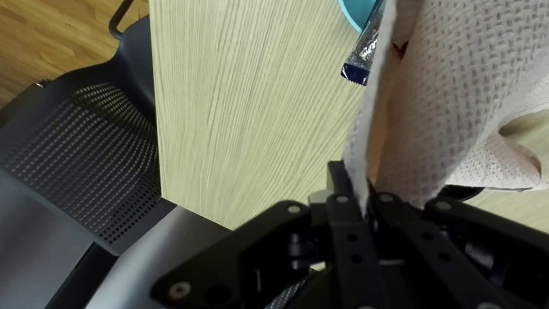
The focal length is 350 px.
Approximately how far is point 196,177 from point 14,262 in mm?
1380

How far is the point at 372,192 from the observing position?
133 millimetres

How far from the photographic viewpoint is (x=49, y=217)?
5.607 ft

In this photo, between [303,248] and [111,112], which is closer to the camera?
[303,248]

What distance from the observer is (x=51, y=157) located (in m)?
0.811

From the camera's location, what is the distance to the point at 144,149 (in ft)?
3.306

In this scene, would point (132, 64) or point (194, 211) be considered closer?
point (194, 211)

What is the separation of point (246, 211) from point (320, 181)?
0.254m

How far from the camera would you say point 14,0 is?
1638 mm

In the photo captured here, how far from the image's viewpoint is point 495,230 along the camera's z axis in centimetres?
10.5

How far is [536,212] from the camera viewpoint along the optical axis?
0.445 metres

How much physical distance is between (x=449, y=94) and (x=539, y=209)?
41.2 cm

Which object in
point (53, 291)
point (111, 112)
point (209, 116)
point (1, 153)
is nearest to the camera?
point (209, 116)

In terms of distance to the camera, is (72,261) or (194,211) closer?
(194,211)

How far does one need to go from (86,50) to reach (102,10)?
1.102ft

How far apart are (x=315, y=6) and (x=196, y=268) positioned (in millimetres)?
312

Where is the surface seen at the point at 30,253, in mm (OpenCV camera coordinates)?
(-1116, 451, 1621)

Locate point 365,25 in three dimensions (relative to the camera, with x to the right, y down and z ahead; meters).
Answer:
(0.080, -0.114, 0.303)

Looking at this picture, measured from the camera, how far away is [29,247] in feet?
5.344

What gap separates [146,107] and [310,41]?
0.796m

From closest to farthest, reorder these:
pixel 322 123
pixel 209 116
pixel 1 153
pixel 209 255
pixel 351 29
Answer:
pixel 209 255, pixel 351 29, pixel 322 123, pixel 209 116, pixel 1 153

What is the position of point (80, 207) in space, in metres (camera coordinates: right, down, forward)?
(-0.490, 0.133, 0.892)

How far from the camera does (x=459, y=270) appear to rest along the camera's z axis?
0.082 metres
